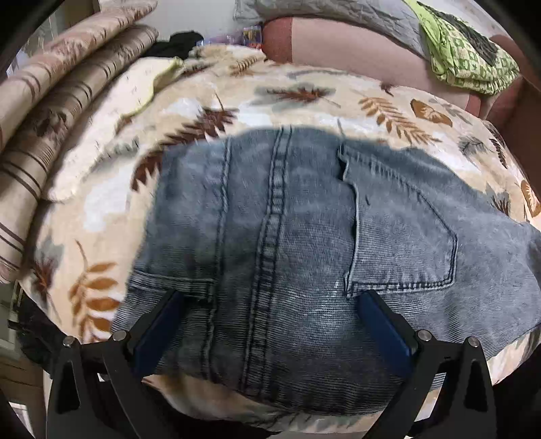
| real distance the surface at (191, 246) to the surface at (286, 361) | 81 mm. |
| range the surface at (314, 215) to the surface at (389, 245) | 51 mm. |
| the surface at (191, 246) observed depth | 115 mm. |
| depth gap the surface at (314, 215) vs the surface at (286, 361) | 31 mm. |
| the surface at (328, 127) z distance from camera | 227 mm. |
